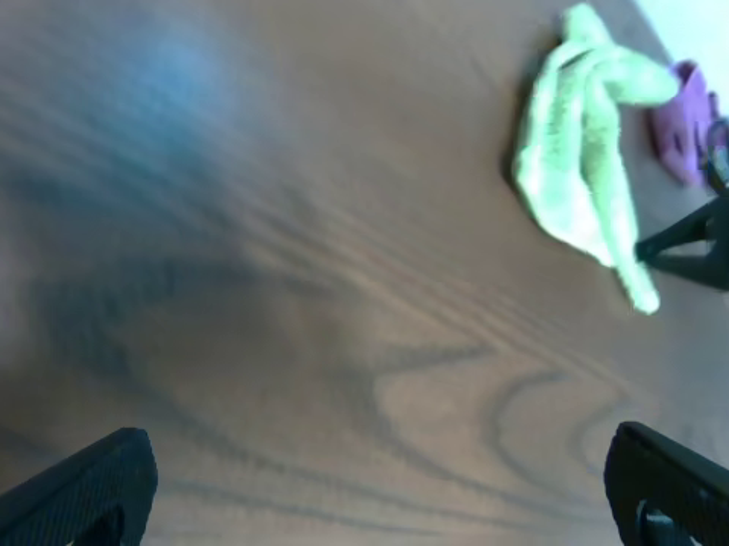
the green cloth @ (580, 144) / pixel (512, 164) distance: 9.5 cm
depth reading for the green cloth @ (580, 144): 38.6 cm
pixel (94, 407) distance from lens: 14.4 cm
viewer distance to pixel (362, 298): 22.1 cm
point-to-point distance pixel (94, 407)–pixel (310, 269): 9.2 cm
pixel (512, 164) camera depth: 33.0 cm
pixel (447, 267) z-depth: 26.5 cm
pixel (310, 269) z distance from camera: 20.5 cm
